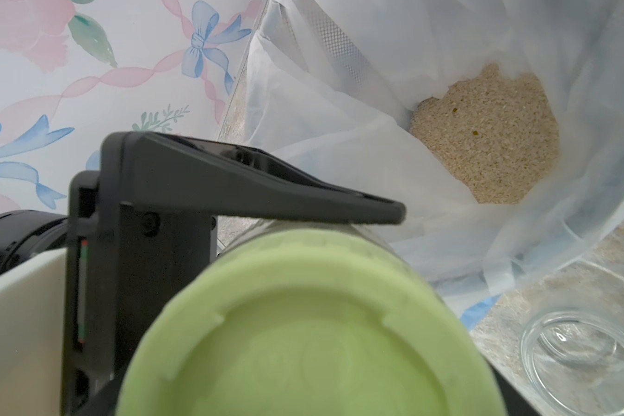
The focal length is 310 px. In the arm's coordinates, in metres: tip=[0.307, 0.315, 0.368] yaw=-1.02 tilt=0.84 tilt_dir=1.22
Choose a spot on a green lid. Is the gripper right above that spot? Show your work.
Green lid: pixel (307, 353)
Spot straight below the gripper: (478, 255)
Gap right in the image ≈ 0.020 m (as if seen from straight overhead; perspective puts the point's pixel left of the landing spot)
Gap up in the image ≈ 0.011 m (as if seen from straight overhead; perspective puts the point's pixel below the landing spot)
Image right, in the arm's axes = (cos(yaw), sin(yaw)) = (cos(-1.02), sin(-1.02)) = (0.523, -0.852)
Image up, in the arm's axes = (-sin(yaw), cos(yaw)) = (0.852, 0.523)
Move = gap right * image right + gap up * image up = 0.020 * (0.523, -0.852) + 0.011 * (0.852, 0.523) = (0.020, -0.011) m
New position = tip + move = (0.307, 0.315) + (0.020, -0.011) = (0.327, 0.304) m
Distance to move = sqrt(0.020^2 + (-0.011)^2) = 0.023 m
Lined up (within 0.02 m)? 0.023 >= 0.02, so no
